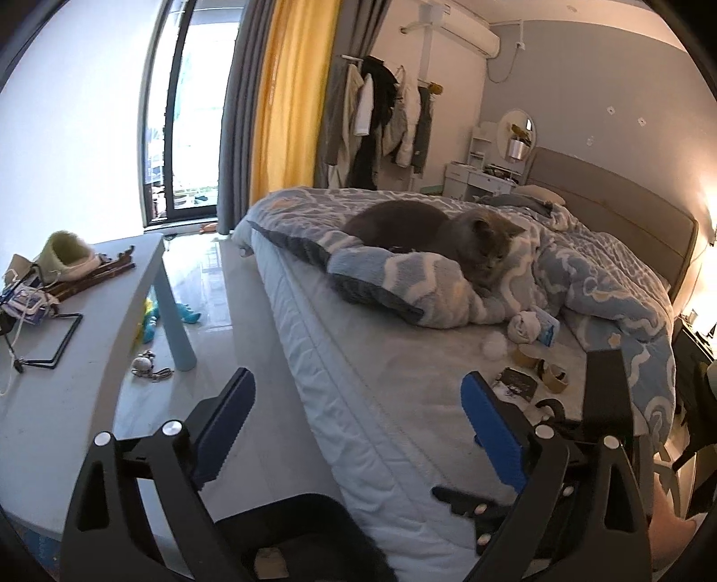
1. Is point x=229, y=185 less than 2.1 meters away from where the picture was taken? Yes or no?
yes
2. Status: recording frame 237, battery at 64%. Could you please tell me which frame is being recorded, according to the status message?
Frame 237
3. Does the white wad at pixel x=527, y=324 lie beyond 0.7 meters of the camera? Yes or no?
no
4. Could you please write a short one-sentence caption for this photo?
A grey cat rests on a rumpled bed in a bedroom, seen from behind a gripper.
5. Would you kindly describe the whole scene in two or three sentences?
This is a bedroom with a large bed covered in patterned grey-blue bedding, where a grey cat is lying. Clothes hang on a rail beside grey and yellow curtains, and a pale table with assorted items stands on the left. Black gripper parts with blue pads are visible in the foreground.
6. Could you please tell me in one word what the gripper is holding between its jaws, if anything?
Nothing
